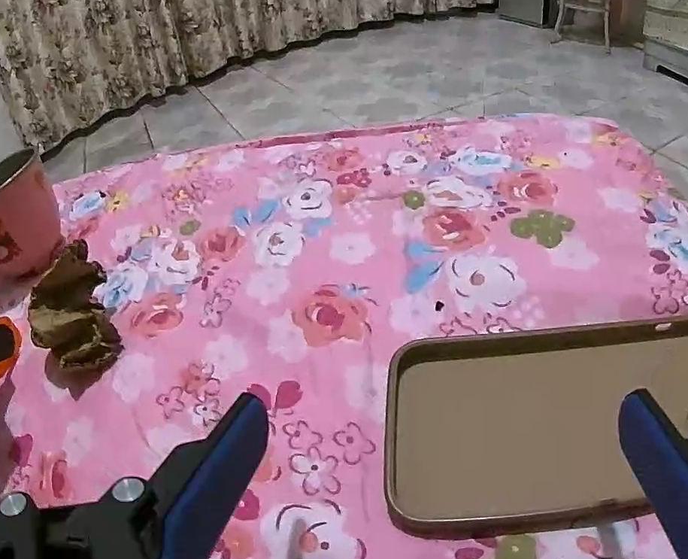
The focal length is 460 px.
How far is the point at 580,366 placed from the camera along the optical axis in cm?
15.8

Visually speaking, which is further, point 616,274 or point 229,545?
point 616,274

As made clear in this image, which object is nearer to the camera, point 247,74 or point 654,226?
point 654,226

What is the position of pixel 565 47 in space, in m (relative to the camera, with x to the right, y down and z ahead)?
(1.013, -1.122, 1.838)

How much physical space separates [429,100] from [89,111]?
1595 millimetres

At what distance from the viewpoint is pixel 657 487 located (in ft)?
0.246

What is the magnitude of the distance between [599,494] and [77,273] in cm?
24.8

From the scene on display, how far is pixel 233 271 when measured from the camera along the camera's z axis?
0.240 meters

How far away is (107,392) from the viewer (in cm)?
19.5

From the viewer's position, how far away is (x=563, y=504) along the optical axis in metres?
0.122

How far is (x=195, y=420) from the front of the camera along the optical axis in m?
0.177

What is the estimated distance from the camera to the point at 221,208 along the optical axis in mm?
286

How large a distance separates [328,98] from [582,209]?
1.567 metres

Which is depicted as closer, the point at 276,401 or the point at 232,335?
the point at 276,401

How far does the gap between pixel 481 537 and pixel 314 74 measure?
201.7 cm

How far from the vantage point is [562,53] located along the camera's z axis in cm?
177.1

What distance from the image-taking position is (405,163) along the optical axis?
0.932 ft

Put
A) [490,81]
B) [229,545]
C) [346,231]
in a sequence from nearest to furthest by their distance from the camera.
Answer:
[229,545]
[346,231]
[490,81]

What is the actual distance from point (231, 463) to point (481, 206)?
0.190m

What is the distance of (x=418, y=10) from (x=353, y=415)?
2728mm

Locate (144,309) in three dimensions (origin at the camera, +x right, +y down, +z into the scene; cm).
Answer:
(-10.7, 1.6, 23.1)

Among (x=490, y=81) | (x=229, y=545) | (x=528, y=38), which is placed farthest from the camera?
(x=528, y=38)

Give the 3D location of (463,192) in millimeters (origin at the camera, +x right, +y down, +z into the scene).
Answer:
(66, -49, 252)
